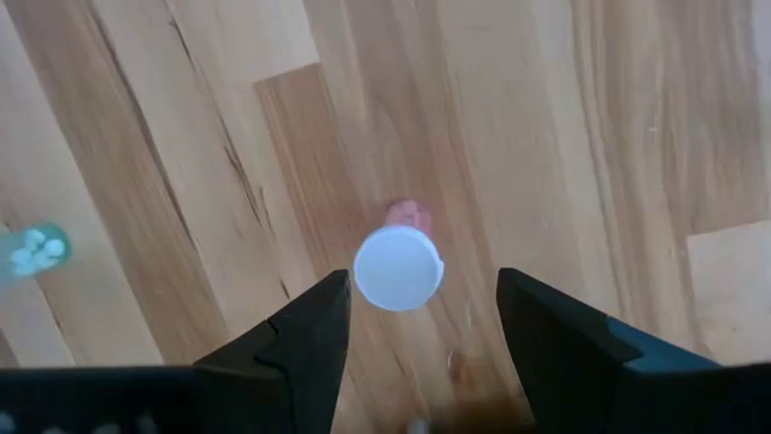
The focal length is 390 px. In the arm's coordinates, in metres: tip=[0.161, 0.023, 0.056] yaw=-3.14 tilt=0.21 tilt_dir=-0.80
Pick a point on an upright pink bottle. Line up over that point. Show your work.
Upright pink bottle: pixel (399, 268)
Going straight down, the gripper lands at: (432, 274)
Gap right in the picture: about -0.010 m
Gap up in the picture: about 0.001 m
Picture right, in the arm's axes = (cos(yaw), sin(yaw)) = (cos(-3.14), sin(-3.14)) = (-1.000, -0.002)
Picture up, in the arm's axes = (-sin(yaw), cos(yaw)) = (0.002, -1.000)
Move = gap right * picture right + gap up * picture up = -0.010 * (-1.000, -0.002) + 0.001 * (0.002, -1.000) = (0.010, -0.001) m
New position = tip + move = (0.161, 0.023) + (0.010, -0.001) = (0.171, 0.022) m
Length of the move = sqrt(0.010^2 + (-0.001)^2) = 0.010 m
Already lined up (within 0.02 m)? 0.010 < 0.02, so yes
